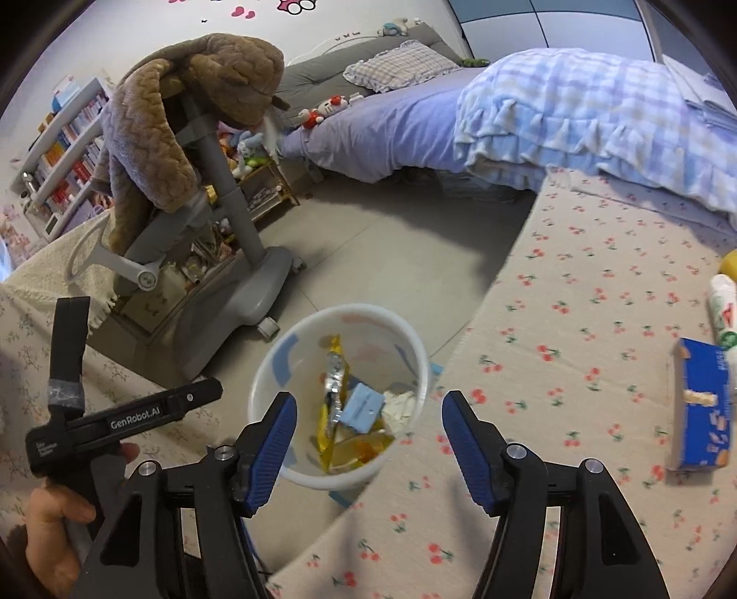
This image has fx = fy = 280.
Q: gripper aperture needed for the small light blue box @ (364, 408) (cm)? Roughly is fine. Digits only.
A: 4
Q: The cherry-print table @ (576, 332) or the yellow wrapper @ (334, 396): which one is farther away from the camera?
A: yellow wrapper
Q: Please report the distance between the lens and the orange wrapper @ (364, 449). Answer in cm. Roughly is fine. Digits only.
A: 29
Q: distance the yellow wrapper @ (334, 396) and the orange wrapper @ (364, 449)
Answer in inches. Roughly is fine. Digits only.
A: 3
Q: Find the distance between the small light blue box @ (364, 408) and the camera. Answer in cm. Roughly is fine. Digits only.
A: 30
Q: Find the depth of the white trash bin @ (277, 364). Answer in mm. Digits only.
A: 303
